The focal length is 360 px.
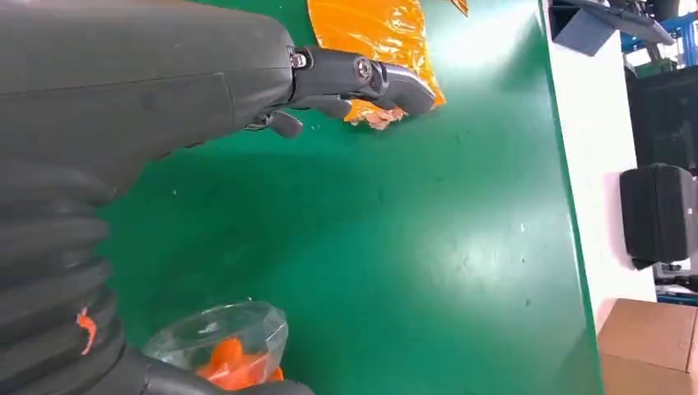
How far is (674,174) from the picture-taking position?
0.80 meters

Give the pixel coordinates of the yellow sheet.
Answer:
[371,32]

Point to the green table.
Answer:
[428,230]

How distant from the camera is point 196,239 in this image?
0.16 metres

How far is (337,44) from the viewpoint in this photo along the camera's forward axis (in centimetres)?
22.7
